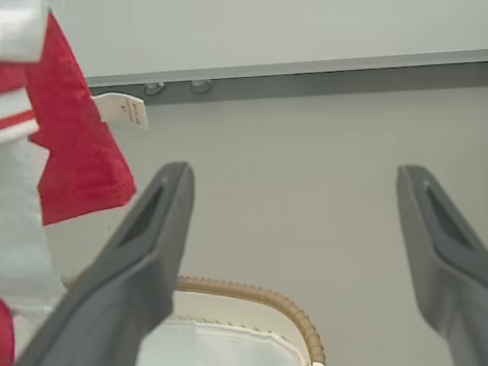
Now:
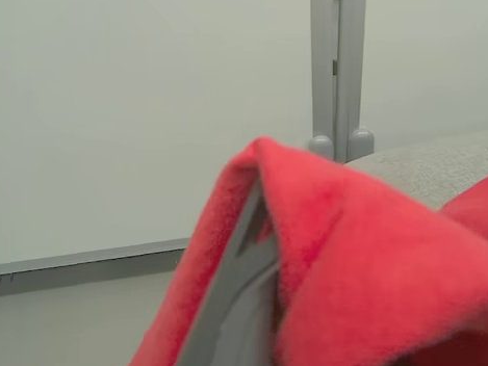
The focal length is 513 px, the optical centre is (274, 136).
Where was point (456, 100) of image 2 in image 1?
out of view
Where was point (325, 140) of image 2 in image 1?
out of view
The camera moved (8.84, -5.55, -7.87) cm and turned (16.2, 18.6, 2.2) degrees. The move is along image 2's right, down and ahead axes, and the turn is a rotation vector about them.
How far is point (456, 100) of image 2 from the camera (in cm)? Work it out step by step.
Same point in image 1: out of view, so can't triangulate
Depth ≈ 81.8 cm
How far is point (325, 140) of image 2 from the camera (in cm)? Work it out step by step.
Same point in image 1: out of view, so can't triangulate
Depth ≈ 79.2 cm
